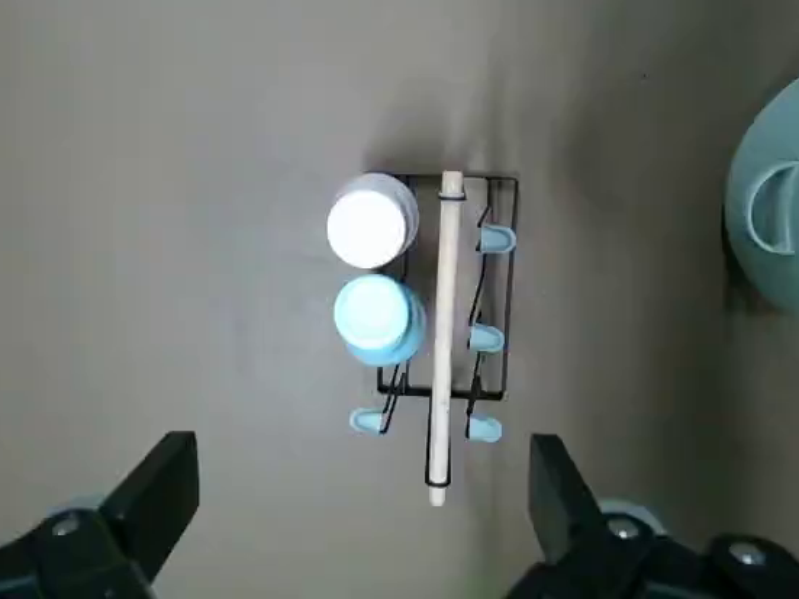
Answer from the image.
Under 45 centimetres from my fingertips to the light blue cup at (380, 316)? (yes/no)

Yes.

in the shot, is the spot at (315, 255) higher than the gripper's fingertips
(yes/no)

Yes.

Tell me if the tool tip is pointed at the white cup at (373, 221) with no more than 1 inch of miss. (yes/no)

No.

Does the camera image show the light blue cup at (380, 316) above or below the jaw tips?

Above.

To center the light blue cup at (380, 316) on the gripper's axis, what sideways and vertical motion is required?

0.3 inches left, then 1.0 inches down.

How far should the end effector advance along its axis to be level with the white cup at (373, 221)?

10.1 inches.

